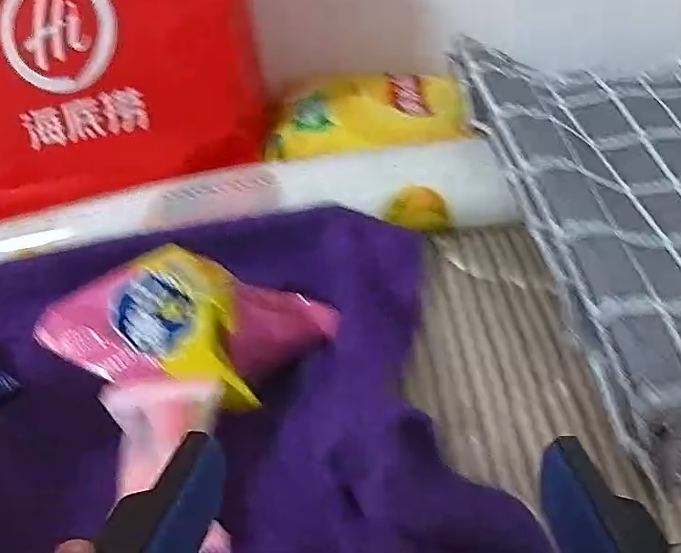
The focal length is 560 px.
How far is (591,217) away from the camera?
244mm

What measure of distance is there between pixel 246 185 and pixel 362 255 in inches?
3.41

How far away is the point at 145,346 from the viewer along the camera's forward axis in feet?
0.718

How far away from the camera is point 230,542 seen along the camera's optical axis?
7.55 inches

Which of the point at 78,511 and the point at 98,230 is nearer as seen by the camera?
the point at 78,511

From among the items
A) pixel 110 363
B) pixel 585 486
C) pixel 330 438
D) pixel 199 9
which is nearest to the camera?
pixel 585 486

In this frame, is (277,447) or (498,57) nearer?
(277,447)

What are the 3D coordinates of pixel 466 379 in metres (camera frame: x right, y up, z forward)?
(0.058, -0.048, 0.255)

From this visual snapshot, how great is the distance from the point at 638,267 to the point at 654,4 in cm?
31.1

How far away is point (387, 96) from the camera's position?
39.0 centimetres

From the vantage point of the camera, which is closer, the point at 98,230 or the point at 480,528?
the point at 480,528

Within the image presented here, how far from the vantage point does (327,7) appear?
399 millimetres

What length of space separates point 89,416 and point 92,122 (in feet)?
0.628

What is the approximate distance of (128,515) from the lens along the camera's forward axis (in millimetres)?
81

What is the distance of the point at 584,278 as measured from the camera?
0.228 meters

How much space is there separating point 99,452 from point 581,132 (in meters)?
0.323

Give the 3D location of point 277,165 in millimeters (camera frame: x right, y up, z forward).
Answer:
(-38, 67, 334)

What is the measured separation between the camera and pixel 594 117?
1.071ft

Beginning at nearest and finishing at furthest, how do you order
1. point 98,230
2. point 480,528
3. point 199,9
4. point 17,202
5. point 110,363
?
1. point 480,528
2. point 110,363
3. point 199,9
4. point 98,230
5. point 17,202

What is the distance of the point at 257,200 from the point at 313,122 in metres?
0.085

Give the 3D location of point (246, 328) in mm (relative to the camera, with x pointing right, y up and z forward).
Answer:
(-40, -22, 235)

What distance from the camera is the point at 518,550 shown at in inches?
6.94

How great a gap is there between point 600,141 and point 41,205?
15.15 inches
